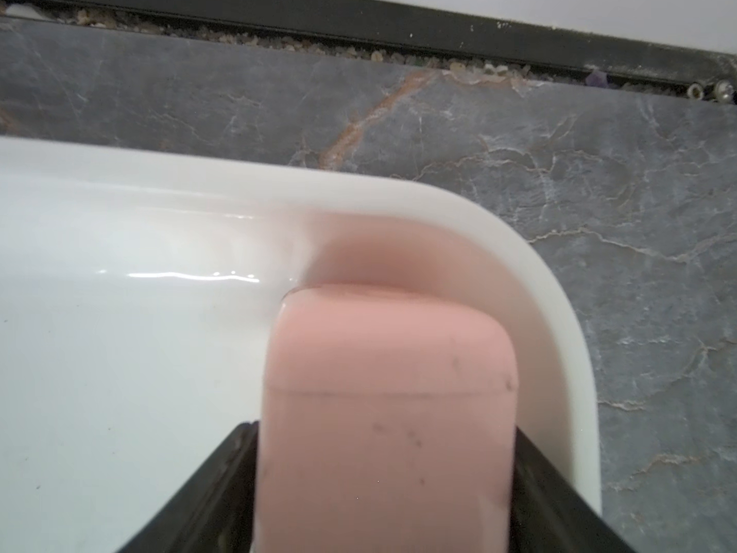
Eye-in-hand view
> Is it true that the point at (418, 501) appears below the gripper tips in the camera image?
yes
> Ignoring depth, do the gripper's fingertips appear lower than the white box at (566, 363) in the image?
yes
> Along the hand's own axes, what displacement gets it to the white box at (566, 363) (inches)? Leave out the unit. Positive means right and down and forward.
[1.7, -1.1, -0.1]
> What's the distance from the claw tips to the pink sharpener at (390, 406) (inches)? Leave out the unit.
1.5
